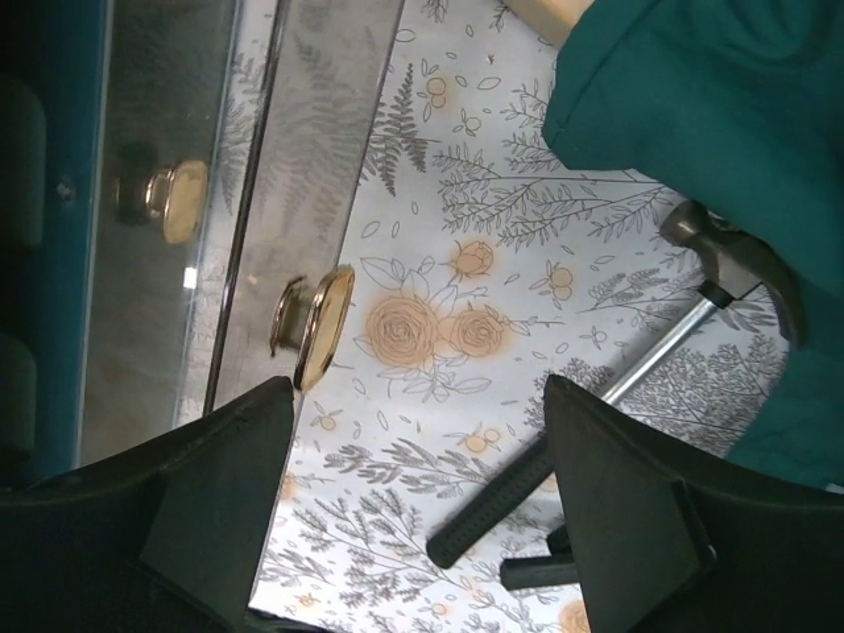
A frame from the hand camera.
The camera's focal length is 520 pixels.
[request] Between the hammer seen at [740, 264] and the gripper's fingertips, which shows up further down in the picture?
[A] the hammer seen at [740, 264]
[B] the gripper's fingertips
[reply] B
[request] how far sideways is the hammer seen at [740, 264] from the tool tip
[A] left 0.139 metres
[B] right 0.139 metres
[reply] B
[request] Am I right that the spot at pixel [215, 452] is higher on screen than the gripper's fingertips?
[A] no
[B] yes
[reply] A
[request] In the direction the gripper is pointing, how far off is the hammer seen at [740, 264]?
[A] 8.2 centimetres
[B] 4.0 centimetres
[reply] A
